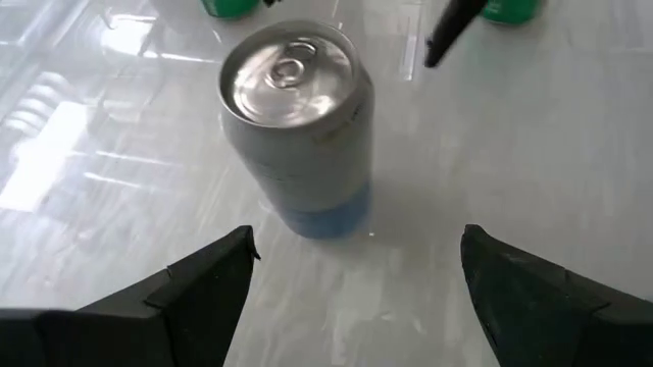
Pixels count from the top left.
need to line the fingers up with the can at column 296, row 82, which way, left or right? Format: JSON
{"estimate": "left"}
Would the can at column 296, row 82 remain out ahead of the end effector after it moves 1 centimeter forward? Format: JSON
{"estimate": true}
